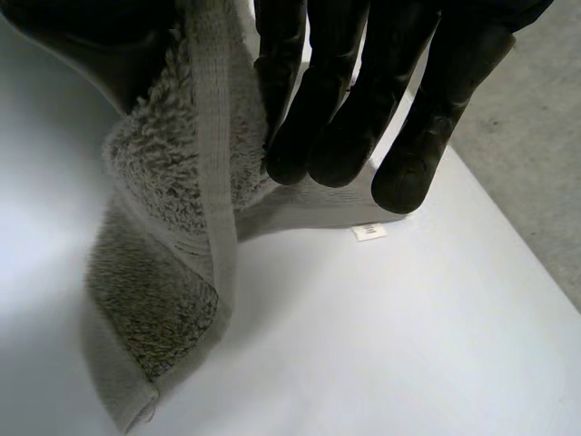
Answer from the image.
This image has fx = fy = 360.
How far away from the viewer does point (x=536, y=282) sit?
1) 55 centimeters
2) 29 centimeters
3) 15 centimeters
Answer:
1) 55 centimeters
Please tell me the depth of point (x=432, y=196) as seen from the camera.
1) 50 centimeters
2) 28 centimeters
Answer:
1) 50 centimeters
Range to point (x=542, y=280)?
1) 56 centimeters
2) 32 centimeters
3) 173 centimeters
4) 99 centimeters
Answer:
1) 56 centimeters
